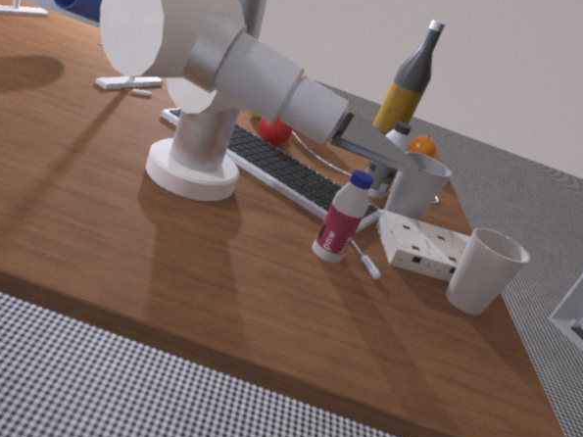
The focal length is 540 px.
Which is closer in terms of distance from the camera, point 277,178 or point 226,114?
point 226,114

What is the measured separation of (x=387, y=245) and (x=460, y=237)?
153 mm

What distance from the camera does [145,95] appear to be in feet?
3.530

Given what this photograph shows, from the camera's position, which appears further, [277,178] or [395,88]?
[395,88]

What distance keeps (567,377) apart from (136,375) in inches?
74.49

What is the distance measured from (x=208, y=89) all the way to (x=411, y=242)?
0.430 metres

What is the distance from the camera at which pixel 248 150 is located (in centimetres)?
98.0

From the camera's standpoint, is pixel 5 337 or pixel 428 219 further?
pixel 5 337

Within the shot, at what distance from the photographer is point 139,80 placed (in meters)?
1.107

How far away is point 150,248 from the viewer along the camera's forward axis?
65.4 cm

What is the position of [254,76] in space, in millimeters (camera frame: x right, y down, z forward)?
(-39, -149, 566)

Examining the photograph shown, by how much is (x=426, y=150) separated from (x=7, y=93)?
0.896m

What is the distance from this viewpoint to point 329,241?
2.520ft

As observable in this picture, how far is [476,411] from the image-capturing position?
2.041 ft

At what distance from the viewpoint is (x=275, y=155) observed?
1008 millimetres

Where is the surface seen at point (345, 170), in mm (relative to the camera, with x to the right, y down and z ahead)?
(108, -97, 1111)

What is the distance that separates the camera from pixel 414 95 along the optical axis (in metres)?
1.258

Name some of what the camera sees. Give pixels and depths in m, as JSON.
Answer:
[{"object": "cup", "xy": [417, 186], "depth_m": 0.930}, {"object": "bottle", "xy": [343, 218], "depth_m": 0.749}]
